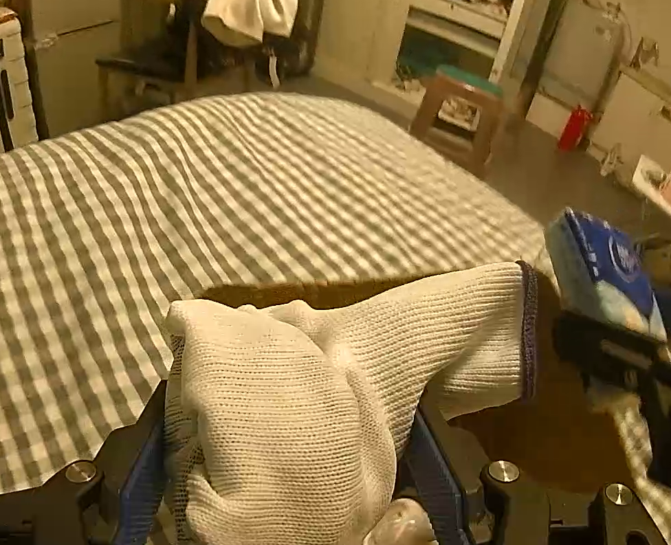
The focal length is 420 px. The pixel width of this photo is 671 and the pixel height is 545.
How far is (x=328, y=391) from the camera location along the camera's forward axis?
3.51 inches

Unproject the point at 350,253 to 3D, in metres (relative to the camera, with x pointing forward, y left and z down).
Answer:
(0.374, -0.014, -0.017)

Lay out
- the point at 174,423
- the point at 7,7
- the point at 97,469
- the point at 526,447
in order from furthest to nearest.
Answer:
the point at 7,7
the point at 526,447
the point at 174,423
the point at 97,469

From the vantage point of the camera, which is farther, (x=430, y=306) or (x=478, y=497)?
(x=430, y=306)

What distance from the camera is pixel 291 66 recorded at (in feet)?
7.759

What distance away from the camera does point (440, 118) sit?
1959 mm

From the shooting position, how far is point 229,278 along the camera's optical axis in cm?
32.9

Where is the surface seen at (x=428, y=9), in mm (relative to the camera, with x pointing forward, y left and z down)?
(2015, -561, -1474)

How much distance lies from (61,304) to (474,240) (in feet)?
1.284

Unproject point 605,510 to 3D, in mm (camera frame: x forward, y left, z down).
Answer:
(60, -54, 45)

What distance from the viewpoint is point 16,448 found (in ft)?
0.593

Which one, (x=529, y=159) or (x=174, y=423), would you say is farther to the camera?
(x=529, y=159)

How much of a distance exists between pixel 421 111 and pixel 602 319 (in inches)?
72.84

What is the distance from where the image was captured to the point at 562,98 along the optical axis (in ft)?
8.821

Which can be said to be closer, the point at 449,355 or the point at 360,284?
the point at 449,355

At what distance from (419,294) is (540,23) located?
9.246ft

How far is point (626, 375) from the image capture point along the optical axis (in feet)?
0.329

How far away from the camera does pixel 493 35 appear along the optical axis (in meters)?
1.879

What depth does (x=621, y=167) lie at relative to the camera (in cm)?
259.0

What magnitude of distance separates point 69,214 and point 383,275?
273 millimetres

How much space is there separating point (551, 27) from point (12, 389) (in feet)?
11.109

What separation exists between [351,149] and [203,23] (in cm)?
79.9

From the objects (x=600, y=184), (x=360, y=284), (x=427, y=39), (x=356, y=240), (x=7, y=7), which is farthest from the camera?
(x=600, y=184)
